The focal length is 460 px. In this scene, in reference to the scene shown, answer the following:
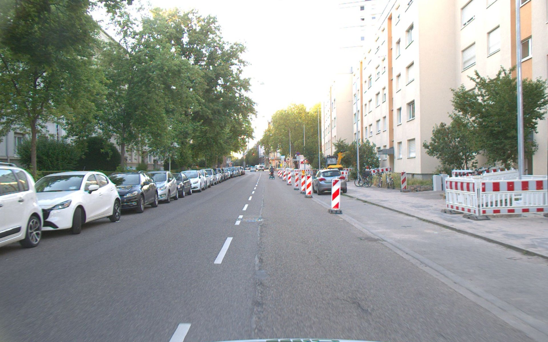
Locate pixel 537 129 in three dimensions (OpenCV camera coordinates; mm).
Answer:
(10773, -1524, 19180)

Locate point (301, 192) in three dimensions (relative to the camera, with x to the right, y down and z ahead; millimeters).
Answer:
(1537, 1536, 30483)

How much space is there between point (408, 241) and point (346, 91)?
62.3 meters

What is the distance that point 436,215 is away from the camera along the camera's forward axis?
1398 cm

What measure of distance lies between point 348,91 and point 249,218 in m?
58.7

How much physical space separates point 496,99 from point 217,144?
59684 mm

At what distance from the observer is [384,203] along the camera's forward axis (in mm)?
18931

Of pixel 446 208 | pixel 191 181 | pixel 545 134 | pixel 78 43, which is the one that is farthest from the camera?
pixel 191 181

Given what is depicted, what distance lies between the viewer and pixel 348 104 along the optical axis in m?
70.3

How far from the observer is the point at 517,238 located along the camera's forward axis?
30.5 ft

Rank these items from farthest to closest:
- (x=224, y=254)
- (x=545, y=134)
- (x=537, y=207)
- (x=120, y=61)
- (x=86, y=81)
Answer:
(x=120, y=61), (x=545, y=134), (x=86, y=81), (x=537, y=207), (x=224, y=254)

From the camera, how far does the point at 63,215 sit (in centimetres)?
1064

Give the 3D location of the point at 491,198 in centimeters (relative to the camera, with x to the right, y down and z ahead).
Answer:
(759, 103, 1645)

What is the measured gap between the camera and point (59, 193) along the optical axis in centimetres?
1118

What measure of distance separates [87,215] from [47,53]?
393 cm

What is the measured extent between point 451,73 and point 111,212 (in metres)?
27.1

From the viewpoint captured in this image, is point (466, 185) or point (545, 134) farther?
point (545, 134)

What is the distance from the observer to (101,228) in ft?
39.7

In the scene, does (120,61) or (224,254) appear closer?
(224,254)

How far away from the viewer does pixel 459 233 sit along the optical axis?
10.7m

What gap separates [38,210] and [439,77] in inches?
1140

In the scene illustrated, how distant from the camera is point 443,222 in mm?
12277

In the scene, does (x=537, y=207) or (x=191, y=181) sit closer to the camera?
(x=537, y=207)
